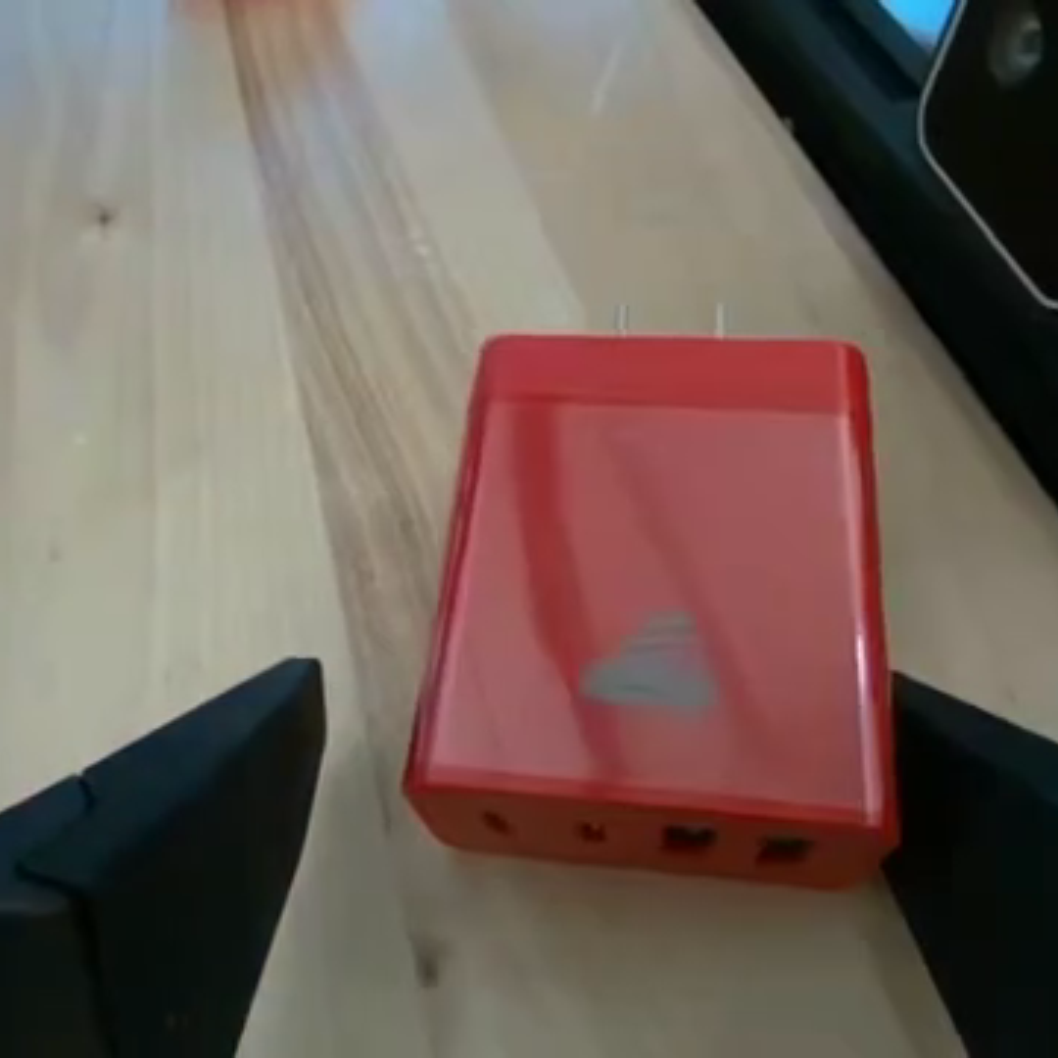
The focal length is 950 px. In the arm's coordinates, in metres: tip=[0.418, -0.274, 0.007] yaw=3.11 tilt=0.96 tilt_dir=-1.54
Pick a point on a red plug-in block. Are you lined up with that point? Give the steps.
Red plug-in block: at (656, 601)
Going straight down, the gripper lands at: (581, 704)
Gap right in the image: about 0.008 m
Gap up in the image: about 0.002 m
Image right, in the arm's axes = (cos(yaw), sin(yaw)) = (cos(3.11), sin(3.11)) = (-1.000, 0.032)
Image up, in the arm's axes = (-sin(yaw), cos(yaw)) = (-0.032, -1.000)
Move = gap right * image right + gap up * image up = 0.008 * (-1.000, 0.032) + 0.002 * (-0.032, -1.000) = (-0.008, -0.002) m
Goal = tip + move = (0.418, -0.274) + (-0.008, -0.002) = (0.410, -0.276) m
Length of the move = sqrt((-0.008)^2 + (-0.002)^2) = 0.008 m
Lined up (within 0.02 m)? 0.008 < 0.02, so yes
